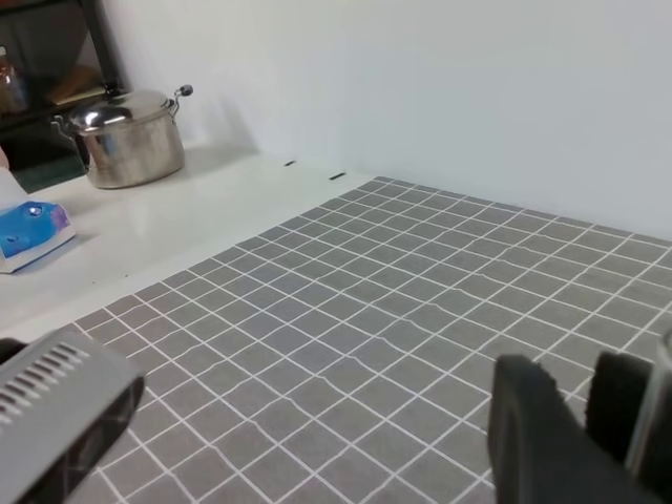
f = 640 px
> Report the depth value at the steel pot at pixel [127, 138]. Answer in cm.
119.6 cm
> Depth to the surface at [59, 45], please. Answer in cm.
173.8 cm
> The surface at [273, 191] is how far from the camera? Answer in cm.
105.0 cm
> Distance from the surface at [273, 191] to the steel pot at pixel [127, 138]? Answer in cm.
33.9 cm
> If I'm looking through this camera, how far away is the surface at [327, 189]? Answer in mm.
1022 mm
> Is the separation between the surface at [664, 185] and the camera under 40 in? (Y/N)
Y
